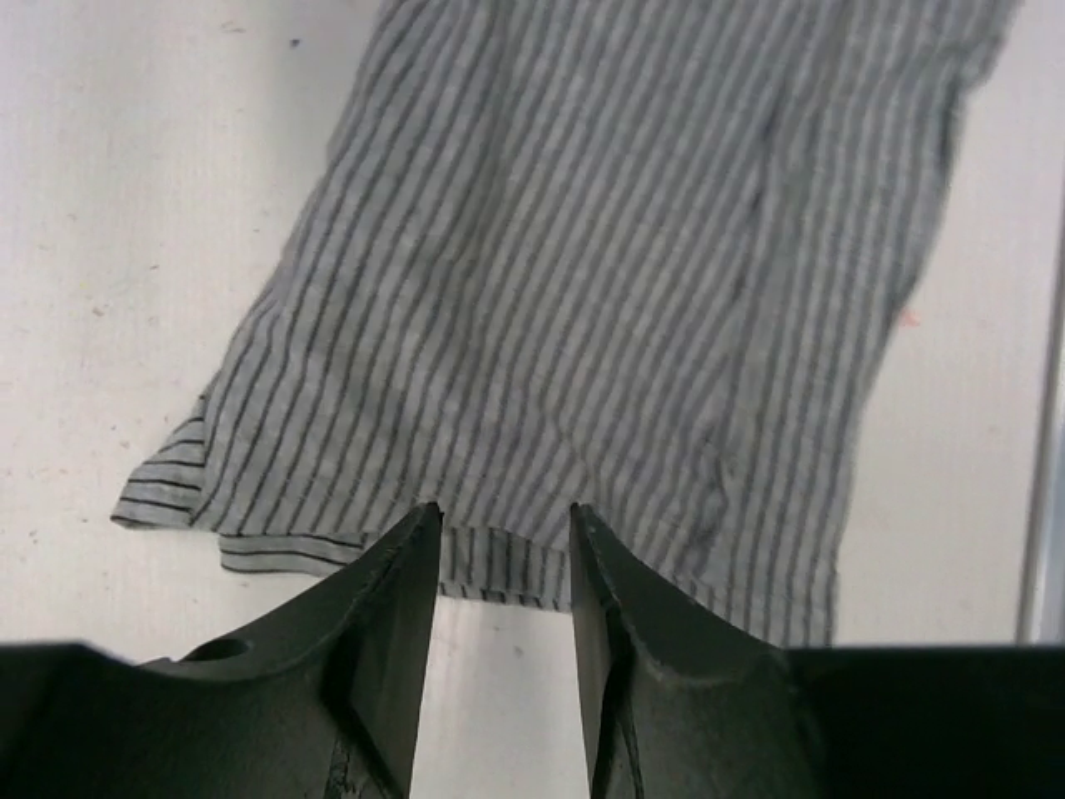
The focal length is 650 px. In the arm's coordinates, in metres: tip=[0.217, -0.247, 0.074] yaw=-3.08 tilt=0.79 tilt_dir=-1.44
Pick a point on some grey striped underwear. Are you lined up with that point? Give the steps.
Grey striped underwear: pixel (604, 257)
Where the gripper would land if lowered vertically: (527, 470)
Error right in the image ≈ 0.024 m
Error up in the image ≈ 0.069 m
Image right, in the arm's axes = (cos(yaw), sin(yaw)) = (cos(-3.08), sin(-3.08)) = (-0.998, -0.062)
Image up, in the arm's axes = (-sin(yaw), cos(yaw)) = (0.062, -0.998)
Move = error right × image right + error up × image up = 0.024 × (-0.998, -0.062) + 0.069 × (0.062, -0.998) = (-0.020, -0.070) m
Goal = tip + move = (0.217, -0.247) + (-0.020, -0.070) = (0.197, -0.317) m
Length of the move = √((-0.020)² + (-0.070)²) = 0.073 m
Lined up (within 0.02 m)? 0.073 ≥ 0.02, so no
